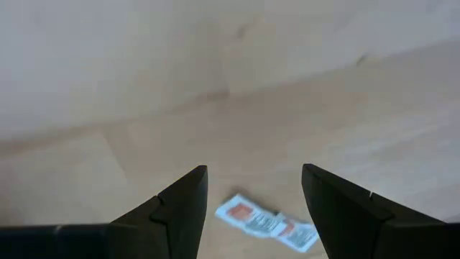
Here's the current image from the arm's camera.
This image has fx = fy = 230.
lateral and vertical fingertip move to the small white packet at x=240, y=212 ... 0.1 inches left; 3.1 inches down.
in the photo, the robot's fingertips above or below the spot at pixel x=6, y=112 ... Below.
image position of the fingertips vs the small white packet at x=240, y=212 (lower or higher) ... Higher.
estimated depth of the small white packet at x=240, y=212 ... 8.0 inches.
